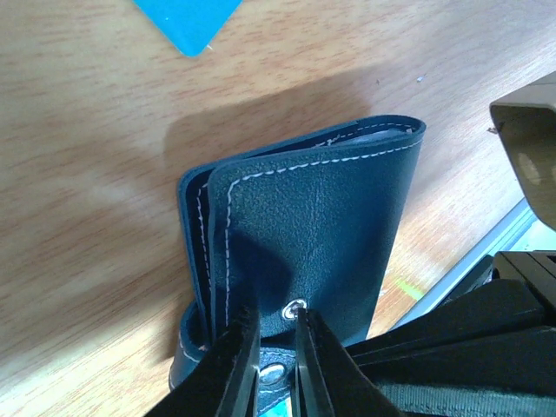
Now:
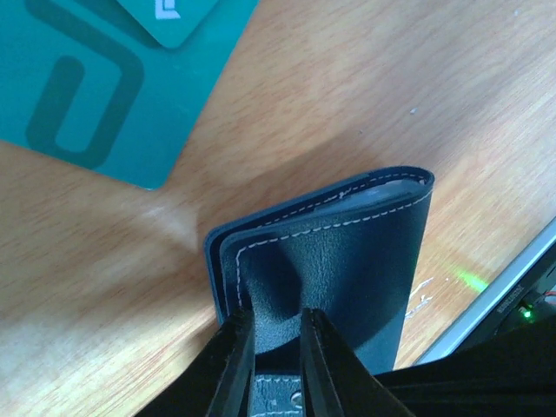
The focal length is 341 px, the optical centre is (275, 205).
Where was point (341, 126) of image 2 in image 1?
[365, 67]
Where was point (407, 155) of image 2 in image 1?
hidden
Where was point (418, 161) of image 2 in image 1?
hidden
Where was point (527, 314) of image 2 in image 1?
hidden
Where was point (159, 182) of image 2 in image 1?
[195, 51]
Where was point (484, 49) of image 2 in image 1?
[479, 43]
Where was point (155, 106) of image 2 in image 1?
out of view
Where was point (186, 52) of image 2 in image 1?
out of view
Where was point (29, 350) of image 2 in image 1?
out of view
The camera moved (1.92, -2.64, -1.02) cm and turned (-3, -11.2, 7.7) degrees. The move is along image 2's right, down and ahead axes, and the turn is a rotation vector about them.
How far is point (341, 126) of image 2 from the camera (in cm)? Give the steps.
In image 1: (365, 67)
Lens distortion: small
With the camera's turn undone = (365, 67) rotated by (3, 11.2, -7.7) degrees = (421, 18)
Shift in y = 18 - 126 = -108 px
Pixels from centre = 18 - 205 = -187 px
Depth = (focal length * move down - pixels from centre * move ahead) / shift = (341 * (-2.64) - (-187) * (-1.02)) / (-108) = (-900.24 - 190.74) / (-108) = -1090.98 / (-108) = 10.1 cm
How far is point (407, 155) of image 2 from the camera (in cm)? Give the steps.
In image 1: hidden, so can't triangulate
Depth by eye ~ 12.5 cm
